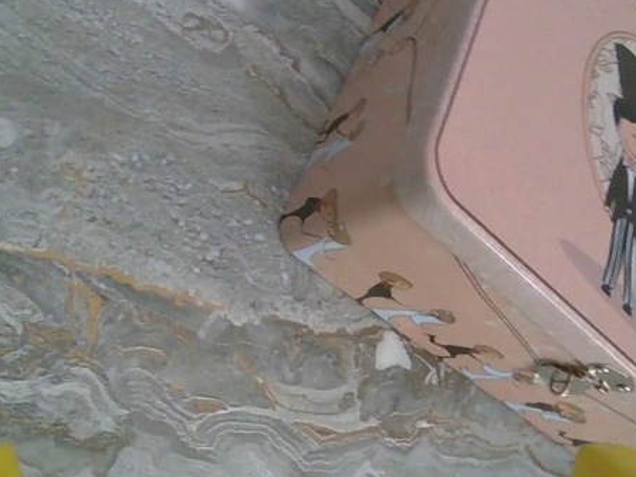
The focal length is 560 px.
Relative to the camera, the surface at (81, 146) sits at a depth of 190 millimetres.
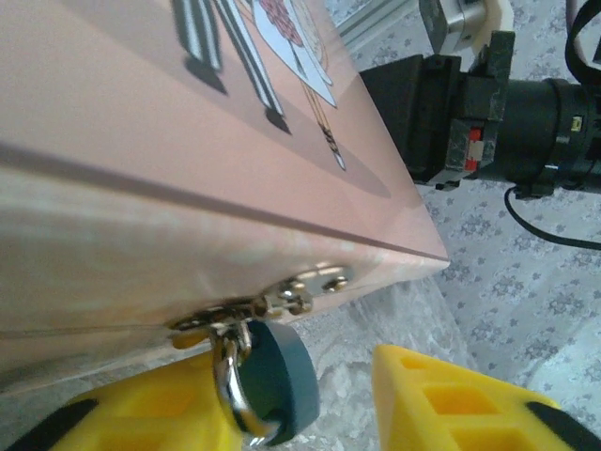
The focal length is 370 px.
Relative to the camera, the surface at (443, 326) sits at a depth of 511 millimetres.
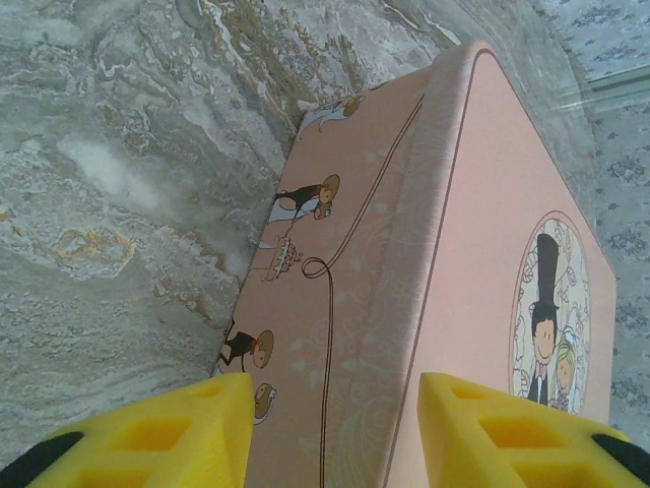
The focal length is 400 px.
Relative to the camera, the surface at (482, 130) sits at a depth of 128 millimetres.
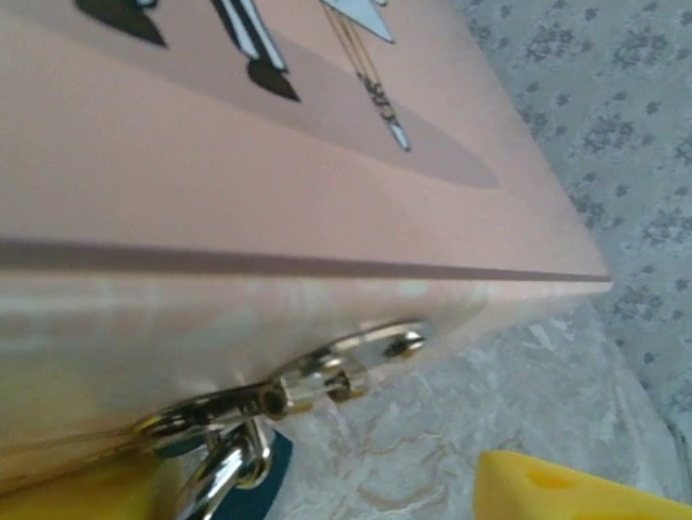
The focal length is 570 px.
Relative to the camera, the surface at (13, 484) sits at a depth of 68 millimetres.
